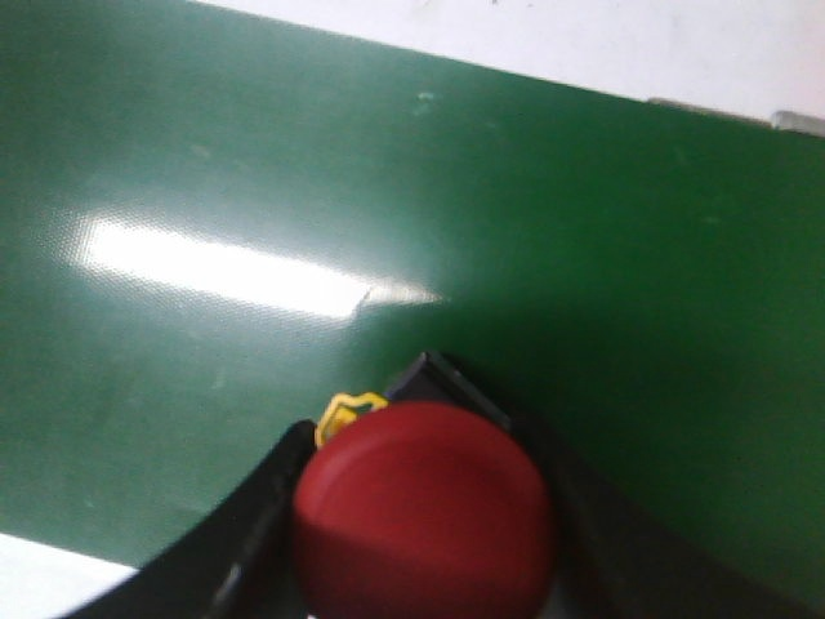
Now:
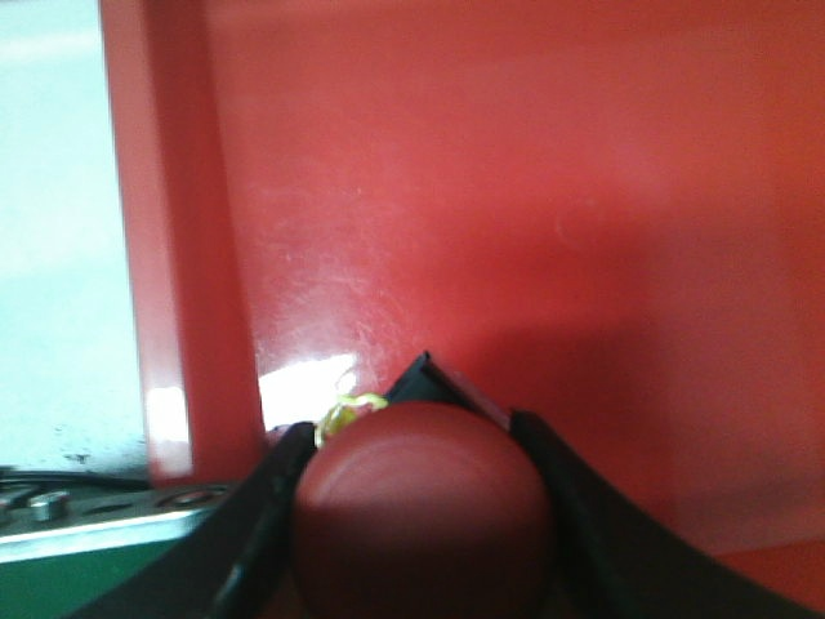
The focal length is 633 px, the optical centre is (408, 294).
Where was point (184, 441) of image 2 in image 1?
out of view
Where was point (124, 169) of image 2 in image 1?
out of view
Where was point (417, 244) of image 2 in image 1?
out of view
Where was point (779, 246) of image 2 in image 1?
out of view
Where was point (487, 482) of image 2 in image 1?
moved
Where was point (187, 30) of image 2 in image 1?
out of view
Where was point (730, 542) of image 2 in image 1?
out of view
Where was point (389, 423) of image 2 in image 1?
moved
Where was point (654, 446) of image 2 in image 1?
out of view
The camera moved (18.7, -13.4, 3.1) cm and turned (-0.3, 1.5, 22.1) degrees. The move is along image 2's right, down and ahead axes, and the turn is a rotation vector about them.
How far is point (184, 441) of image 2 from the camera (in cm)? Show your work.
Same point in image 1: out of view, so can't triangulate
Depth ≈ 17.2 cm
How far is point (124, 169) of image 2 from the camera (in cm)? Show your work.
Same point in image 1: out of view, so can't triangulate
Depth ≈ 18.2 cm
